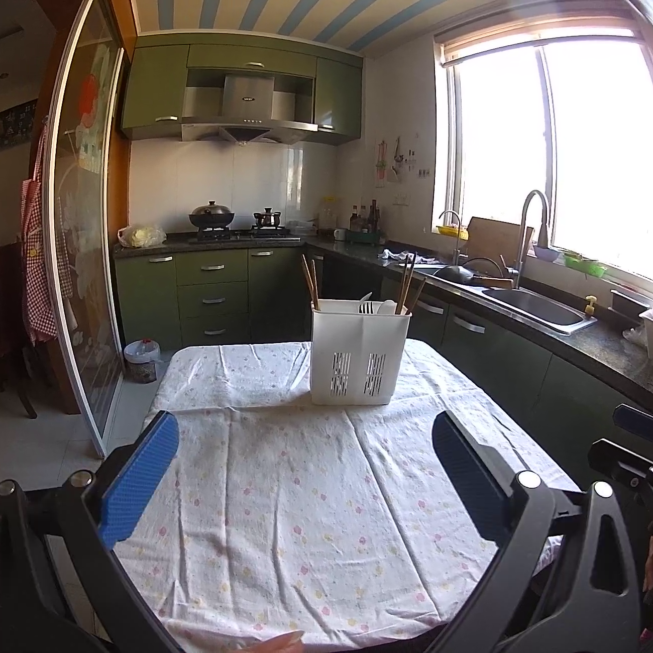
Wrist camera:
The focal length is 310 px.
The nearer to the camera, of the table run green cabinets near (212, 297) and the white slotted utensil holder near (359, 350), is the white slotted utensil holder.
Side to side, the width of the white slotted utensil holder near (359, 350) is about 0.14 metres.
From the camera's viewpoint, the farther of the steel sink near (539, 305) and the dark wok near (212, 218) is the dark wok.
